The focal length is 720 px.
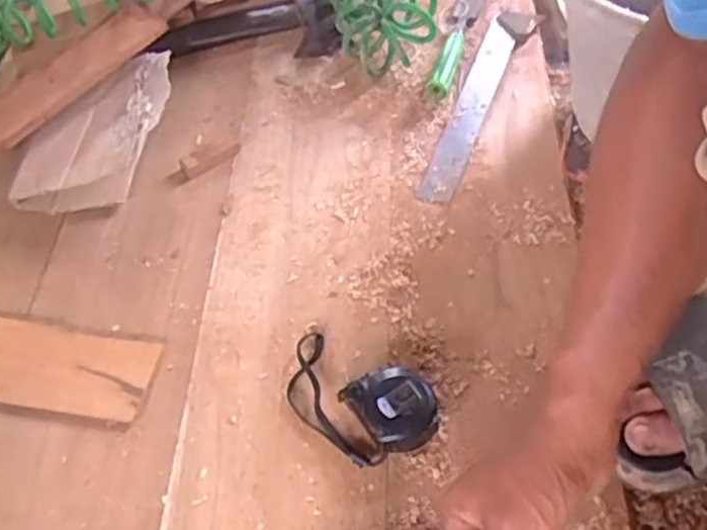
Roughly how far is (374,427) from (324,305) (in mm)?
146

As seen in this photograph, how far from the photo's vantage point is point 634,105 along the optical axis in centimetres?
38.7

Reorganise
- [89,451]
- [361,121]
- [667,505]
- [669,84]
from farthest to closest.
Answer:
[361,121] → [89,451] → [667,505] → [669,84]

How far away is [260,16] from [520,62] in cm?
32.3

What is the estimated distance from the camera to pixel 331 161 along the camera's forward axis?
0.751 m

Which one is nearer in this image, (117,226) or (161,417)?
(161,417)

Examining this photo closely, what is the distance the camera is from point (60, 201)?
71.9cm

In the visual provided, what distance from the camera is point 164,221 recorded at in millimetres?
717

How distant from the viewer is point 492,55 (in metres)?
0.828

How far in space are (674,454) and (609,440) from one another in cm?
12.0

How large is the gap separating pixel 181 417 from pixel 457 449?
0.226 meters

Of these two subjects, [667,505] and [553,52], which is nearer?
[667,505]

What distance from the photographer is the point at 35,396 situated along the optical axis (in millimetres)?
611

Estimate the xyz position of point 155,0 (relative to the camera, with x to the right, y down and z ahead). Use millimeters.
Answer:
(-228, -305, 826)

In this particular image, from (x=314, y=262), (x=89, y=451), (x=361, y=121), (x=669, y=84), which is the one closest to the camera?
(x=669, y=84)

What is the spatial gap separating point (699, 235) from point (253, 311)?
38.5 cm

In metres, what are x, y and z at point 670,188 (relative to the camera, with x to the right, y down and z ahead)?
(0.171, -0.041, 0.387)

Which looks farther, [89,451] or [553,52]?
[553,52]

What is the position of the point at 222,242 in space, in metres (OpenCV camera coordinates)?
(-0.128, -0.022, 0.700)

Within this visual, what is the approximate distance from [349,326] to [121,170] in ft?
0.909

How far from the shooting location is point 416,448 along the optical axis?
1.823ft

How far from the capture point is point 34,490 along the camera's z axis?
56.6 cm

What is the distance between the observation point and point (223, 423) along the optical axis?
1.927 feet
